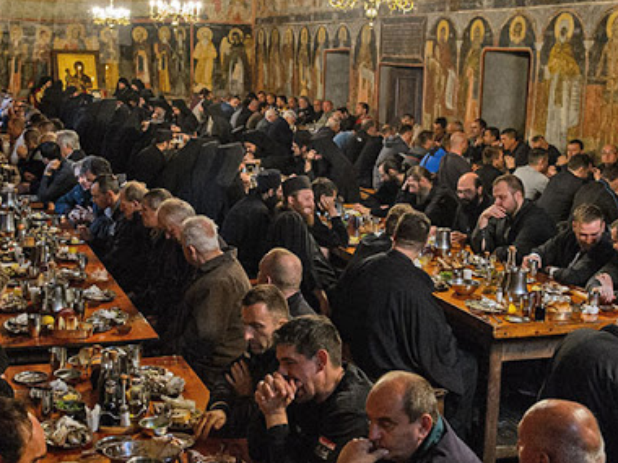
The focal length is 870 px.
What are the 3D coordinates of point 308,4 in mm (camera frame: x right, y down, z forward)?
(-23, -6080, 23147)

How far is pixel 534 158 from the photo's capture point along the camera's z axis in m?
11.5

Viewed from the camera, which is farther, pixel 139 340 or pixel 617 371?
pixel 139 340

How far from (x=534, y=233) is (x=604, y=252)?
1.07 m

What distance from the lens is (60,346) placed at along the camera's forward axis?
544cm

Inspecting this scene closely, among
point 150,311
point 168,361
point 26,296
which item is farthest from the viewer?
point 150,311

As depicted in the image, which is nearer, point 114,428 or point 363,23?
point 114,428

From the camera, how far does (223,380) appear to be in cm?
466

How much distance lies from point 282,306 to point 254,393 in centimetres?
62

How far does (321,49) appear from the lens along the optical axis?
73.4ft

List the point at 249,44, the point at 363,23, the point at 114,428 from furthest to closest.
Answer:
1. the point at 249,44
2. the point at 363,23
3. the point at 114,428

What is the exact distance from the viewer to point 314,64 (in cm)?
2287

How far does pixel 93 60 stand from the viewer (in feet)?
85.6

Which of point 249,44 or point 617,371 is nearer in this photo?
point 617,371

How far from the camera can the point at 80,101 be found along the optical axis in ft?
64.8

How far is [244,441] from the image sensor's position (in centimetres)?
431

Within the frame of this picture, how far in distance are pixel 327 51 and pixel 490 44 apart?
7155mm

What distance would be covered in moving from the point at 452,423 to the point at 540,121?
9129mm

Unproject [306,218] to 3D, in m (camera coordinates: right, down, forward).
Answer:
(-0.02, -0.12, 8.18)

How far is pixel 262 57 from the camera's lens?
2646 centimetres

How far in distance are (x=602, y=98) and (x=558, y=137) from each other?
117 centimetres

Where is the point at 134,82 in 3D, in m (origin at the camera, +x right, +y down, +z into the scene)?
(-4.92, -4.21, 24.36)

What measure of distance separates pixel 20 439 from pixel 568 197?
8.65 m
